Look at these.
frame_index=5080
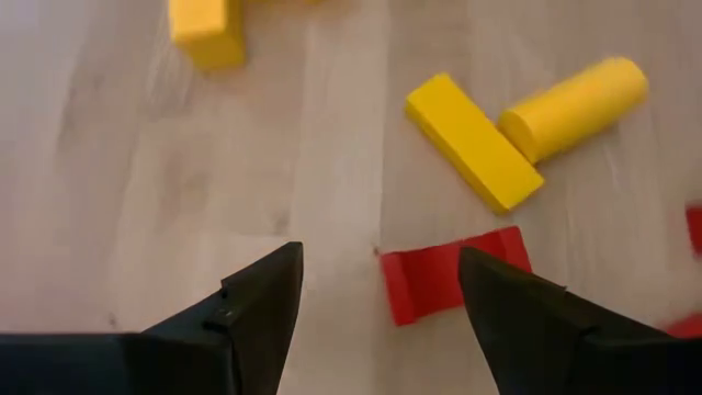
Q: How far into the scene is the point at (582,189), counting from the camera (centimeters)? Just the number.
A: 18.2
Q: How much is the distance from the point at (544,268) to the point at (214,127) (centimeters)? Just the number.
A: 19.1
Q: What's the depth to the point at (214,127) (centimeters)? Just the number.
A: 20.2
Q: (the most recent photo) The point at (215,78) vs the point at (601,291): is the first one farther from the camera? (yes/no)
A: yes
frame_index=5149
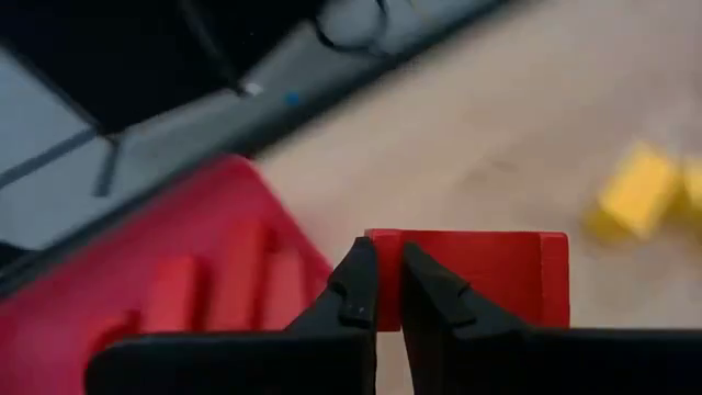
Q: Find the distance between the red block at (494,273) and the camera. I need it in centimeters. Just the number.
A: 9.3
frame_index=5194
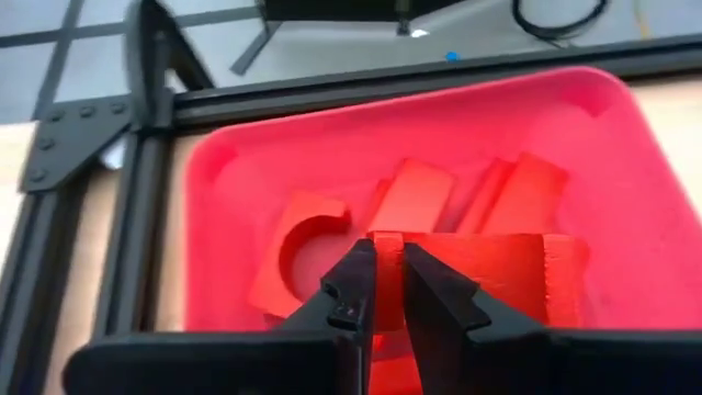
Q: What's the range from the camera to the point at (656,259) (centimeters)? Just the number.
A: 13.1
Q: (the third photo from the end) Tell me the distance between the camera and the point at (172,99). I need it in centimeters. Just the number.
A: 20.7
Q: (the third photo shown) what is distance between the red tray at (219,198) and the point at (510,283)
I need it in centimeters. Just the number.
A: 12.4
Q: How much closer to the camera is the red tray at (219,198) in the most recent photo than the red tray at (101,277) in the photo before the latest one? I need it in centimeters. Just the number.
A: 6.3
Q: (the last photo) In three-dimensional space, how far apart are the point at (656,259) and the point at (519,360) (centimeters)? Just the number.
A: 12.6
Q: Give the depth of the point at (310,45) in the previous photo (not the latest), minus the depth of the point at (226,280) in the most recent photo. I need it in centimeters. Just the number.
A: 137.2
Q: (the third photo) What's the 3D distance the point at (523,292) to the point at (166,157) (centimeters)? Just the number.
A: 20.7
